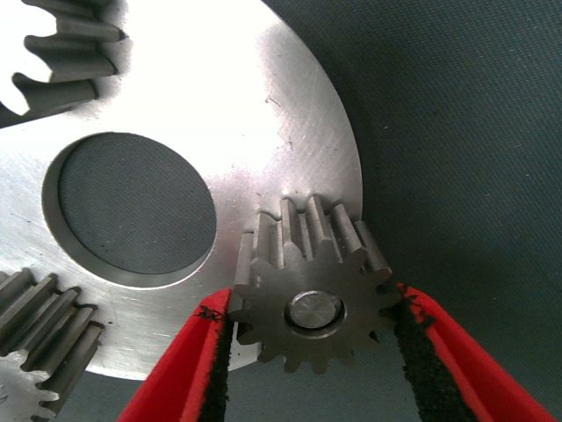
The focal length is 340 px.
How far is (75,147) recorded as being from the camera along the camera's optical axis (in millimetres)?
99

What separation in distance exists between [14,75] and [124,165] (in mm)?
39

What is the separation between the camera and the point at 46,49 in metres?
0.066

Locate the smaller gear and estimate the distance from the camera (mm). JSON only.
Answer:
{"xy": [312, 300], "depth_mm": 81}

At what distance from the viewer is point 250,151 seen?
0.304ft

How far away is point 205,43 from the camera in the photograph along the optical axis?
0.080m

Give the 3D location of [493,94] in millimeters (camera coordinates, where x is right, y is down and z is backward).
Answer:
(61, -33, -98)

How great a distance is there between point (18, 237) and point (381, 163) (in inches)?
4.54

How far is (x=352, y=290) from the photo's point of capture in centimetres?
8.0

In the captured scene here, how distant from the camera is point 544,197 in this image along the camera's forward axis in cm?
11.1

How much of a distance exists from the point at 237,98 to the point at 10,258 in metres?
0.090

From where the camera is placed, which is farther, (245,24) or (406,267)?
(406,267)

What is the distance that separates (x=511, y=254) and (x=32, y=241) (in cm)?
16.0

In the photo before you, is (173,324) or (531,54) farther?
(173,324)

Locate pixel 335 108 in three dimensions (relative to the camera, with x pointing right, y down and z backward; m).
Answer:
(0.013, -0.025, -0.088)

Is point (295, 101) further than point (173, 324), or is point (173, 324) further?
point (173, 324)

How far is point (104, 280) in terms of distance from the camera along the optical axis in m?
0.111

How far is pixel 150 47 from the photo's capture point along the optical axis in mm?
80

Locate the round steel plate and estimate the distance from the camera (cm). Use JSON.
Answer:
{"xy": [220, 88], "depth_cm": 8.5}
